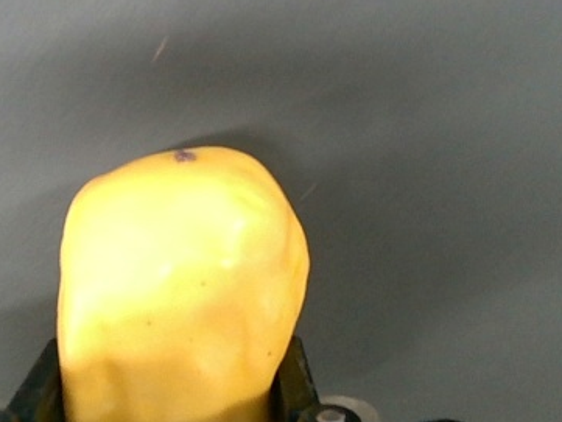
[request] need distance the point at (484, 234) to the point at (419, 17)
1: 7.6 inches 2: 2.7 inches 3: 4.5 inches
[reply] 2
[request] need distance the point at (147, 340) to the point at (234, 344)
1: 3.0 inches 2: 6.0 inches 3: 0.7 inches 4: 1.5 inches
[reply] 3
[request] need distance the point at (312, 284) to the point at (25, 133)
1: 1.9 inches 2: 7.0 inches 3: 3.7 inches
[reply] 3
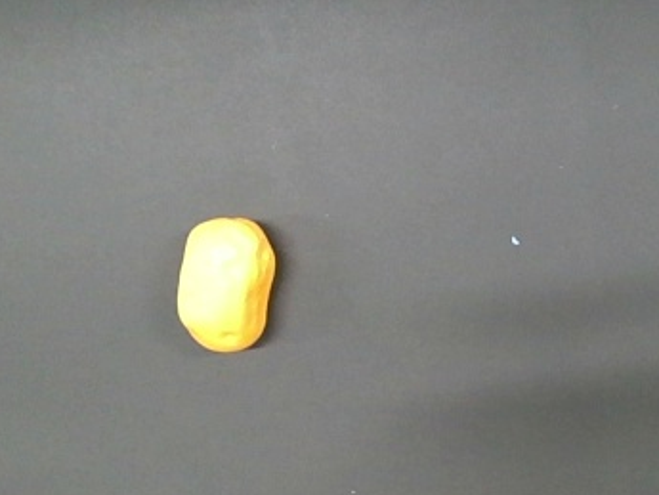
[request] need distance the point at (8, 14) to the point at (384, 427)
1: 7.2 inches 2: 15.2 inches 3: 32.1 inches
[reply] 2
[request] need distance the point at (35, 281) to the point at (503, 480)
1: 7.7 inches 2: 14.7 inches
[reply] 2
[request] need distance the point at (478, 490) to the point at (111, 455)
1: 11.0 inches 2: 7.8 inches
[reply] 1
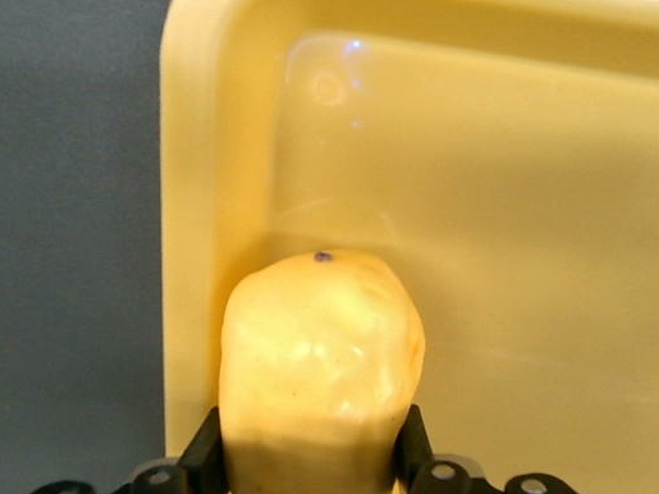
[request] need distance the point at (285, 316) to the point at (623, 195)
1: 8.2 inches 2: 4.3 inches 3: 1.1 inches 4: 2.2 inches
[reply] 2
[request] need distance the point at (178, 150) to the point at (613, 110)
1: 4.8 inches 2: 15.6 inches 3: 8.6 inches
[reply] 1
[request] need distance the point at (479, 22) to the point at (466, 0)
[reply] 0.3 inches.
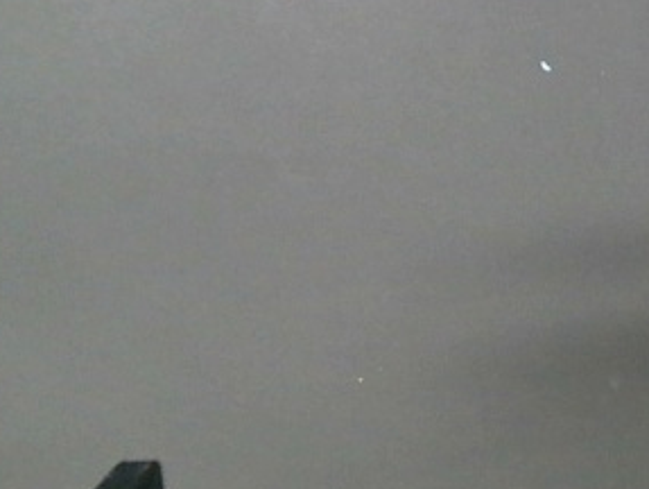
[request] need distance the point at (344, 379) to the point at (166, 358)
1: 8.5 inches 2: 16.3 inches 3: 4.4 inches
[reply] 3
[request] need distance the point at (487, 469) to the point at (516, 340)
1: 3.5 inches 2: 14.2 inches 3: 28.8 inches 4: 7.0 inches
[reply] 1
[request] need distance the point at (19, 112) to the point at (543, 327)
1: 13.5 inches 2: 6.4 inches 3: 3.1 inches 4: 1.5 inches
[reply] 1
